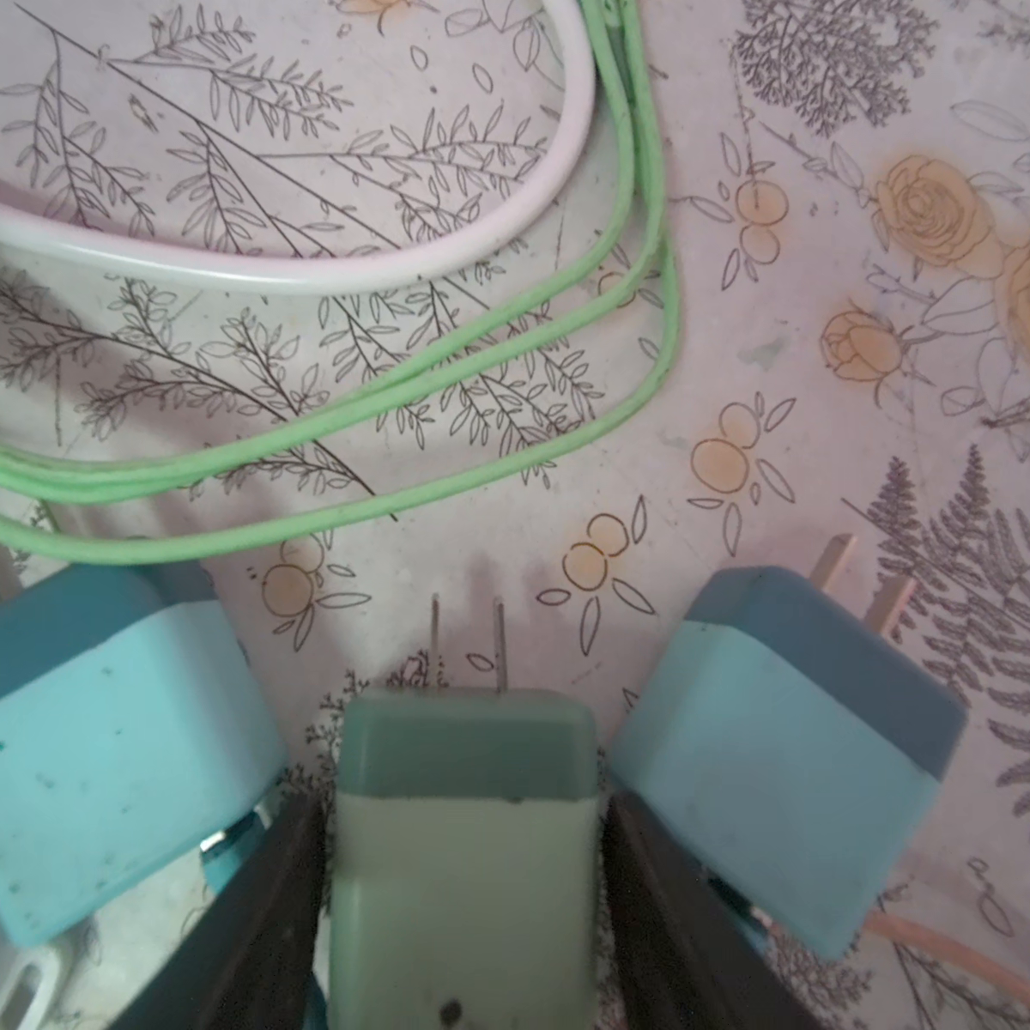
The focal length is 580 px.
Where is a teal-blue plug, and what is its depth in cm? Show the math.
Position in the image: (86, 766)
Endpoints: (26, 590), (157, 869)
Apparent size = √((157 - 26)² + (869 - 590)²) = 308 px
Actual size ≈ 4.4 cm
Depth = focal length · actual size / apparent size = 580 · 4.4 / 308 = 8.3 cm
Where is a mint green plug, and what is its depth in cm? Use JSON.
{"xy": [463, 856], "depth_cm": 8.1}
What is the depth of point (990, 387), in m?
0.14
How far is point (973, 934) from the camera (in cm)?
11.7
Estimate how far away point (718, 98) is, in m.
0.14
